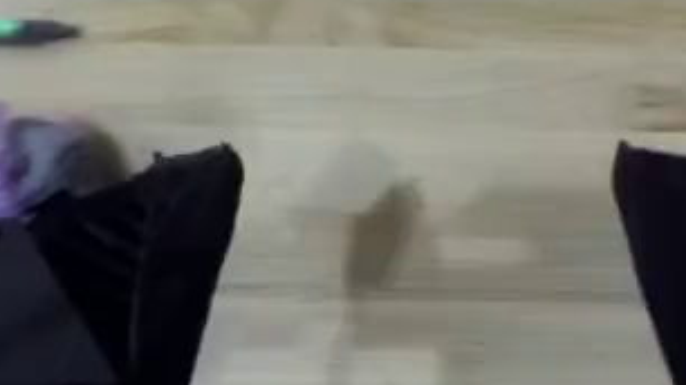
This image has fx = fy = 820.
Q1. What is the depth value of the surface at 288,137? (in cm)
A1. Approx. 44.8 cm.

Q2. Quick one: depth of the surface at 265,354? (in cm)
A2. Approx. 44.0 cm.

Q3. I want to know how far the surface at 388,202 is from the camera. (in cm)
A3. Approx. 44.0 cm.

